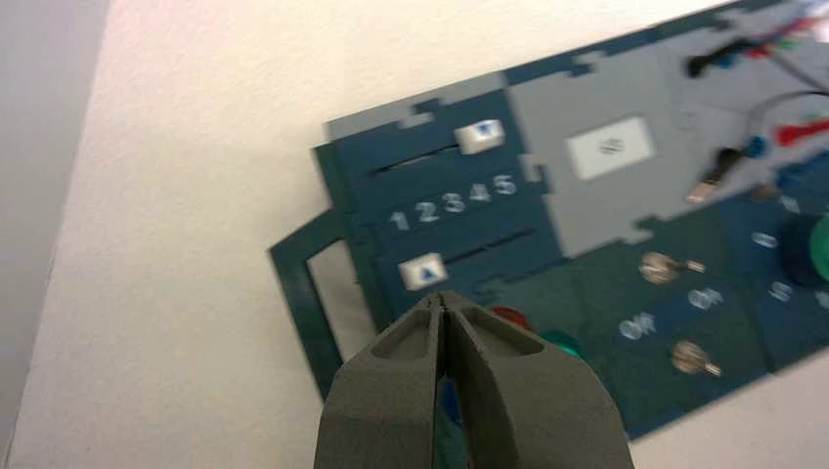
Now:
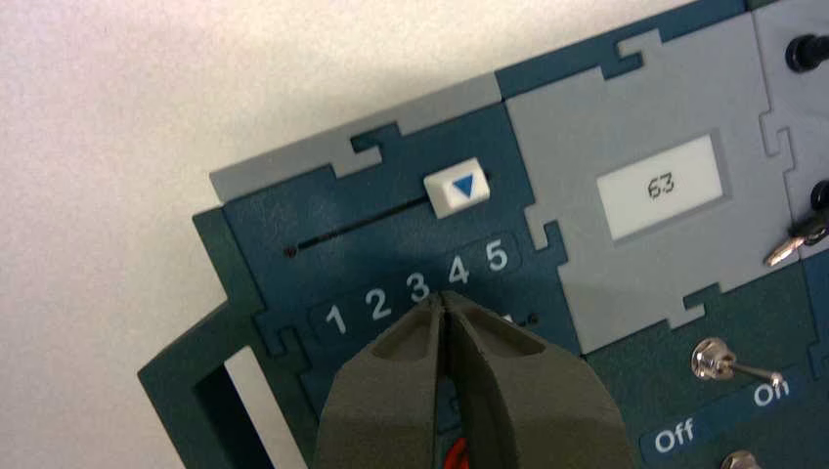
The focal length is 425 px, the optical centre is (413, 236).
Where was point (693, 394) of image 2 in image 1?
[645, 294]
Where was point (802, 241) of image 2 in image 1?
[712, 188]
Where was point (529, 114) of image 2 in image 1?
[524, 96]
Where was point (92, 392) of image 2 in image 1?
[189, 320]
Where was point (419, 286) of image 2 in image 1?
[450, 202]
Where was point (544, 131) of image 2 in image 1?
[532, 107]
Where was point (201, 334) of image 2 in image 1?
[312, 225]
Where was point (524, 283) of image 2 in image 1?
[523, 205]
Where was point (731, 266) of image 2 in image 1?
[662, 201]
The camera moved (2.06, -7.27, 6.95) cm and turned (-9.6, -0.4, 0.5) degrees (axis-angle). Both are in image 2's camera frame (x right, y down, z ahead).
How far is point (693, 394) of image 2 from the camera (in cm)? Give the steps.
Same point in image 1: (645, 294)
Lens distortion: small
Without the rotation = (645, 294) rotated by (9.6, 0.4, -0.5) degrees = (647, 220)
Parallax in y = 220 - 394 = -174 px
Pixels from centre = 220 - 236 = -16 px
Depth = (focal length * move down - pixels from centre * move ahead) / parallax = (425 * (-7.27) - (-16) * 6.95) / (-174) = (-3089.75 - (-111.2)) / (-174) = -2978.55 / (-174) = 17.1 cm
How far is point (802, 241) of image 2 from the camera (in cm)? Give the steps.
Same point in image 1: (712, 188)
Lens distortion: small
Without the rotation = (712, 188) rotated by (9.6, 0.4, -0.5) degrees = (726, 111)
Parallax in y = 111 - 241 = -130 px
Pixels from centre = 111 - 236 = -125 px
Depth = (focal length * move down - pixels from centre * move ahead) / parallax = (425 * (-7.27) - (-125) * 6.95) / (-130) = (-3089.75 - (-868.75)) / (-130) = -2221 / (-130) = 17.1 cm
